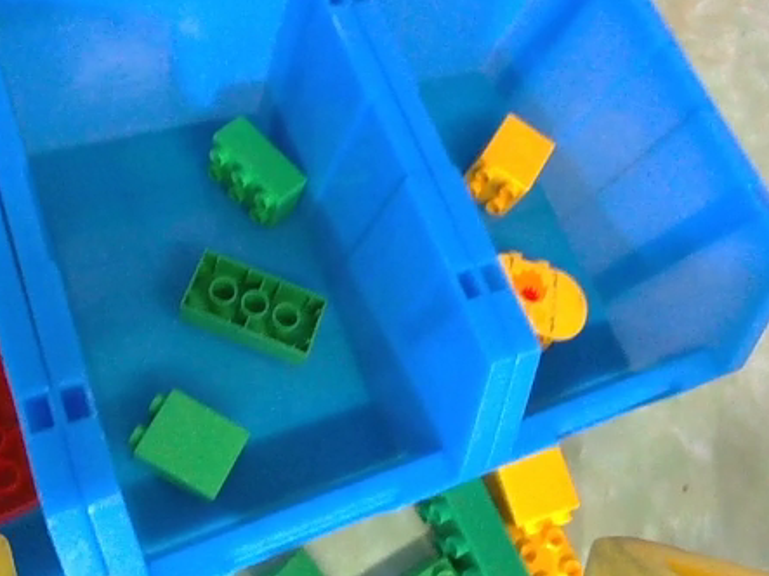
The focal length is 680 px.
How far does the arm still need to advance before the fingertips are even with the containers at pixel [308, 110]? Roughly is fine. 0.26 meters
